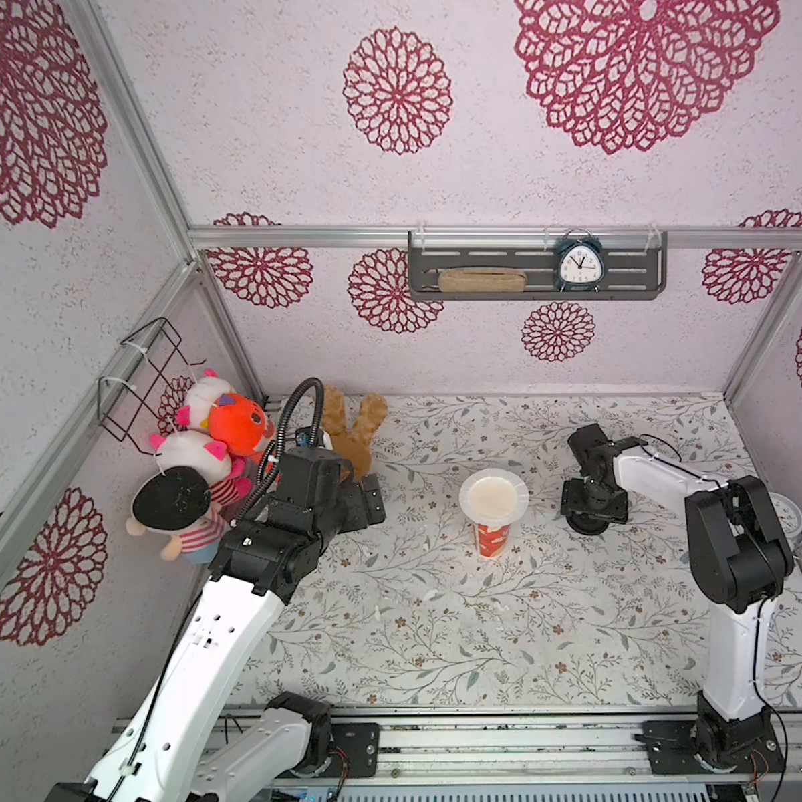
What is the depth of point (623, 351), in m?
1.189
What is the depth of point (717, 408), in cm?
122.5
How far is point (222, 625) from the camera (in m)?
0.443
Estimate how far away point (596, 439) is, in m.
0.846
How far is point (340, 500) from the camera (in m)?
0.653
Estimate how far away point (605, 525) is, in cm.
100.6
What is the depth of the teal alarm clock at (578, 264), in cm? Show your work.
Actual span ≈ 9.2 cm
Endpoints: (578, 238), (578, 289)
Span in pixels = 289 − 238 = 51 px
Focal length ≈ 500 px
Depth = focal length × actual span ÷ span in pixels = 500 × 9.2 ÷ 51 = 90.2 cm
